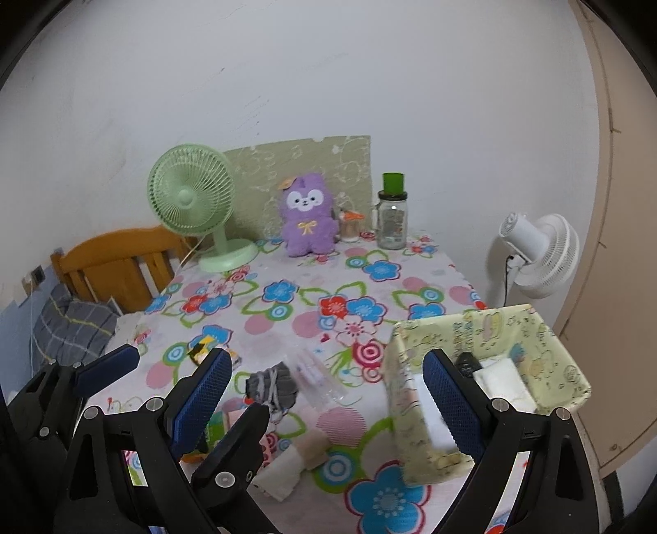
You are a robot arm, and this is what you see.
What's the z-distance of the purple plush from the camera, in mm? No need to be exact.
Answer: The purple plush sits about 601 mm away.
is the purple plush thinner than 60 mm across
Answer: no
